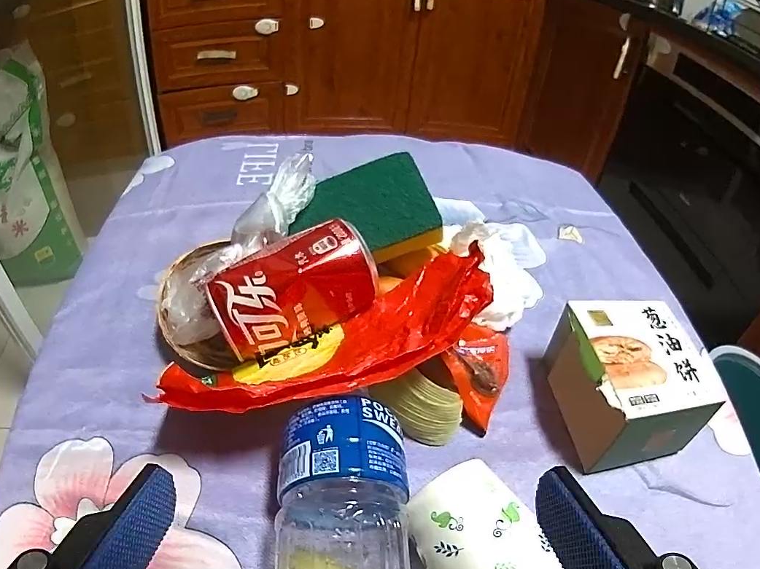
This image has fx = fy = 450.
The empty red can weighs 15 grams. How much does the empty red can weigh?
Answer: 15 grams
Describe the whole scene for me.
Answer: A table covered with a purple floral cloth holds a messy pile of packaging, including a red can, a sponge and red wrappers. A plastic bottle and a white patterned cup lie near the front, and a small box stands to the right. Behind the table are reddish-brown wooden cabinets, and dark gripper fingers show at the bottom of the view.
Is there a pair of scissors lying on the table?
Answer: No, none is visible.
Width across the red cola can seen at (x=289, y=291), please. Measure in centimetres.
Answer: Around 5.8 cm, I'd say.
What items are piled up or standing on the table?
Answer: Red can, green and yellow sponge, red wrappers, clear plastic bag, crumpled white tissue, plastic bottle, paper cup, small box.
